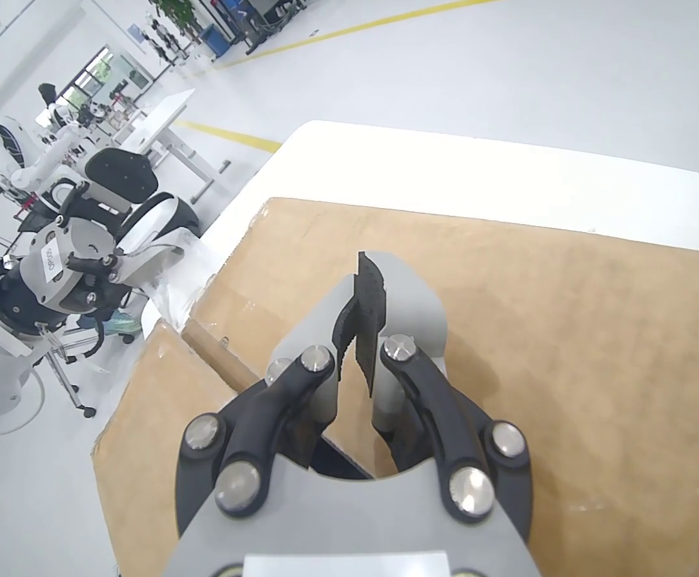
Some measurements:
Of the box at [574, 348] and pixel [679, 41], the one with the larger depth is pixel [679, 41].
Pixel [82, 382] has a depth from the camera of 2010 mm.
Looking through the camera, pixel [321, 87] is about 2278 mm away.
The estimated depth of pixel [593, 488] from the camera is 77 mm.
The scene depth at pixel [231, 149] is 2592 mm.
The camera sees pixel [565, 21] at a depth of 1249 mm.
